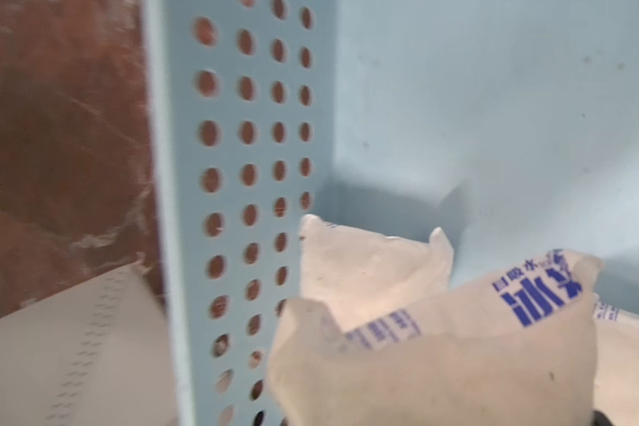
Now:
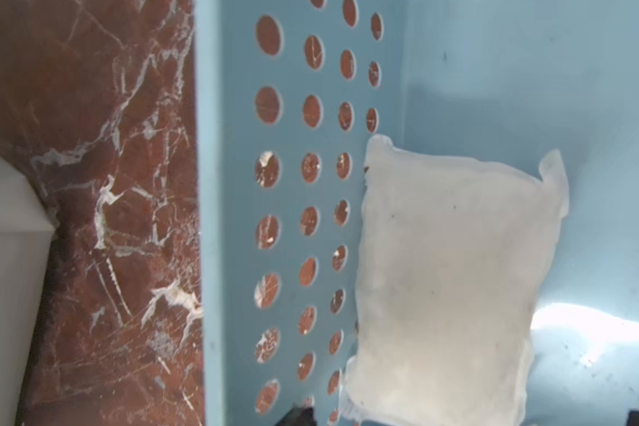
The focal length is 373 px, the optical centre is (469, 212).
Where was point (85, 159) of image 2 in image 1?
[117, 241]
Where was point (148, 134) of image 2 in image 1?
hidden
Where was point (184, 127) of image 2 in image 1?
hidden
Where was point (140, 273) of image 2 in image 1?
hidden
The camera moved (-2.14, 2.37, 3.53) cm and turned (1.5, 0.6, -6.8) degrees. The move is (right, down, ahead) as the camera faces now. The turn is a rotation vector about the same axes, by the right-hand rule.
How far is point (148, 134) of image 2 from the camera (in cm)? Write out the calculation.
Match in image 1: hidden, so can't triangulate
Estimated depth: about 19.2 cm
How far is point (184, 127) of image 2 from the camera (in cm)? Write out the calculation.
Match in image 1: hidden, so can't triangulate
Estimated depth: about 18.7 cm
